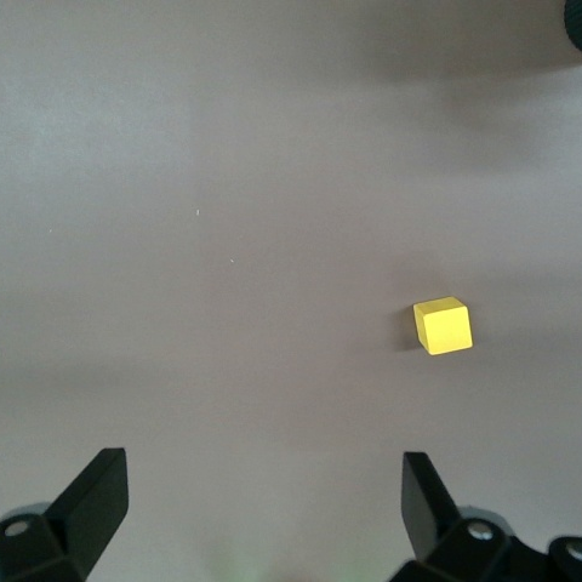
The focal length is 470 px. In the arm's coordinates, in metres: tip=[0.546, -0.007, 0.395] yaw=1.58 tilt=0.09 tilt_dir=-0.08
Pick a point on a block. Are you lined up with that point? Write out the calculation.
Block: pixel (440, 318)
Spot straight below the gripper: (289, 275)
Gap right in the image ≈ 0.167 m
Gap up in the image ≈ -0.043 m
Image right, in the arm's axes = (cos(yaw), sin(yaw)) = (cos(1.58), sin(1.58)) = (-0.009, 1.000)
Image up, in the arm's axes = (-sin(yaw), cos(yaw)) = (-1.000, -0.009)
Move = gap right × image right + gap up × image up = 0.167 × (-0.009, 1.000) + (-0.043) × (-1.000, -0.009) = (0.041, 0.167) m
New position = tip + move = (0.546, -0.007) + (0.041, 0.167) = (0.587, 0.160) m
Length of the move = √(0.041² + 0.167²) = 0.172 m
Lined up (within 0.02 m)? 0.172 ≥ 0.02, so no
